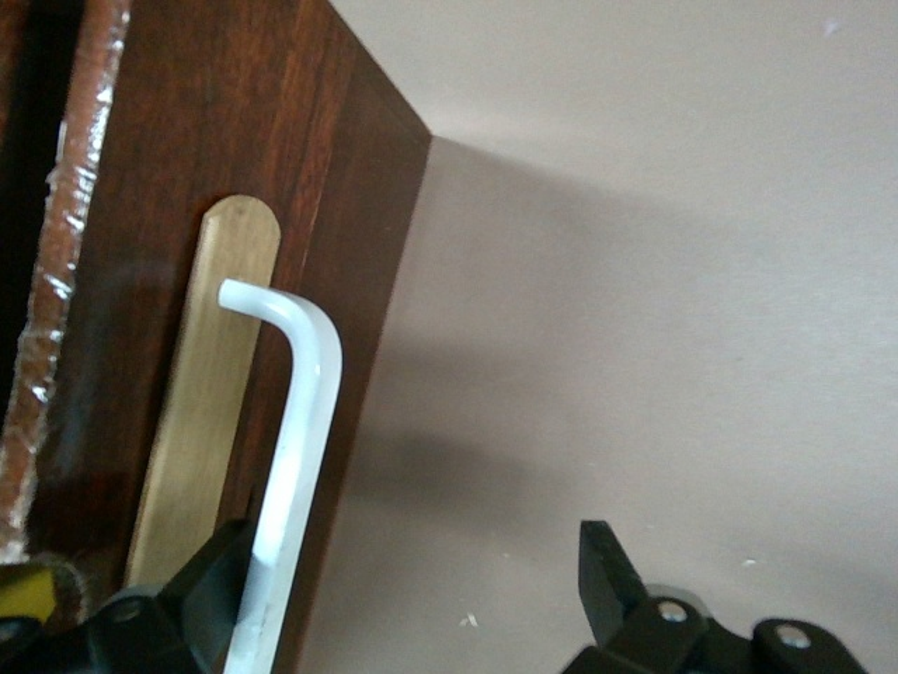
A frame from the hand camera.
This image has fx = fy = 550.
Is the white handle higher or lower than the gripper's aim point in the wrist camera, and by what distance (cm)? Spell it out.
up by seven centimetres

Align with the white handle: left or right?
left

